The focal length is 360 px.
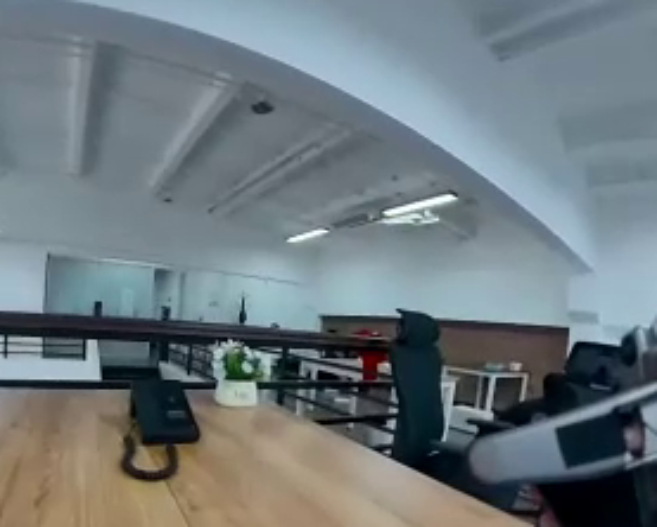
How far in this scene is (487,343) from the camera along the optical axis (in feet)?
15.87

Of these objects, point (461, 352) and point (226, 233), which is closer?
point (461, 352)

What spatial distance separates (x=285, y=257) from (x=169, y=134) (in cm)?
290.9

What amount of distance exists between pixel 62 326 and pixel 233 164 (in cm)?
412.6

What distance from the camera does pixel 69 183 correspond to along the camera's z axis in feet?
15.11

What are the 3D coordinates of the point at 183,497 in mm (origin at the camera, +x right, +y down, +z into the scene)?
(-183, 315, 389)

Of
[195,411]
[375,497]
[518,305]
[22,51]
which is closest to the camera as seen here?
[375,497]

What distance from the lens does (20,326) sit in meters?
0.82

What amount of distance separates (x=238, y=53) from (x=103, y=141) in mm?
3750

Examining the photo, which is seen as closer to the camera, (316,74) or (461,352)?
(316,74)

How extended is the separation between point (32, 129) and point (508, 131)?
5.13 meters

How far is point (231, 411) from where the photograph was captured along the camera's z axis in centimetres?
86.4

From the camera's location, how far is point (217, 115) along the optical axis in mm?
3658

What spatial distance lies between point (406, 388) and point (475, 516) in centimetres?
104.9

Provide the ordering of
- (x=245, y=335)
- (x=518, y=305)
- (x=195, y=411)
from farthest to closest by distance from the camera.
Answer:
(x=518, y=305)
(x=245, y=335)
(x=195, y=411)

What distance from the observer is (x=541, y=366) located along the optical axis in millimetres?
4397

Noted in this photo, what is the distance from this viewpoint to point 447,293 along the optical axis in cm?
527.2

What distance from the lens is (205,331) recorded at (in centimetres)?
122.1

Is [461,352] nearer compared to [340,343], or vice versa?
[340,343]

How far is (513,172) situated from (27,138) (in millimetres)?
5409

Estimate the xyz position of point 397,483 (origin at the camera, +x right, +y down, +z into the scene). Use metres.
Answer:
(0.138, 0.368, 0.563)

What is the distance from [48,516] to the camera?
0.26 meters

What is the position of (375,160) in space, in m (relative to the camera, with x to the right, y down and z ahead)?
(0.572, -1.208, 4.431)
